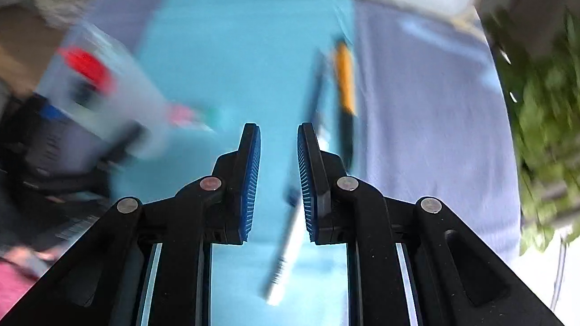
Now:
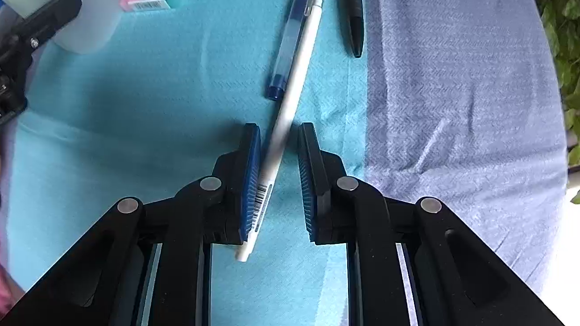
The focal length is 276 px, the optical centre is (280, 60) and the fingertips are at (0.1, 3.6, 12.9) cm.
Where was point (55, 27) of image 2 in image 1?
[123, 147]
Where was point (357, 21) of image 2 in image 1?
[349, 148]
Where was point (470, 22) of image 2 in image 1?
[441, 135]
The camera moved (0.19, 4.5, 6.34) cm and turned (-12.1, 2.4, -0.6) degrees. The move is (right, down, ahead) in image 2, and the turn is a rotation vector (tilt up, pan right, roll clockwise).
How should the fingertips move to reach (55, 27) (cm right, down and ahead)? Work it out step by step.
Match in image 1: (123, 147)
Lens distortion: too large to triangulate
Depth by eye ≈ 11.2 cm
Right of the camera ≈ -12.3 cm
Down from the camera ≈ -1.8 cm
From the fingertips = (right, down, depth) - fingertips = (-12.3, -1.8, 11.2) - (0.1, 3.6, 12.9) = (-12.4, -5.4, -1.7) cm
Between the fingers? no
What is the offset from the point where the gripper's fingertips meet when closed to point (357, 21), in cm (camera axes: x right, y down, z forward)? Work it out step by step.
Match in image 1: (349, 148)
Lens distortion: too large to triangulate
Depth by eye ≈ 14.3 cm
Right of the camera = (x - centre x) × depth / focal length = (357 - 280) × 14.3 / 276 = 4.0 cm
Down from the camera = (y - centre y) × depth / focal length = (21 - 60) × 14.3 / 276 = -2.0 cm
From the fingertips = (right, down, depth) - fingertips = (4.0, -2.0, 14.3) - (0.1, 3.6, 12.9) = (3.9, -5.6, 1.4) cm
Between the fingers? no
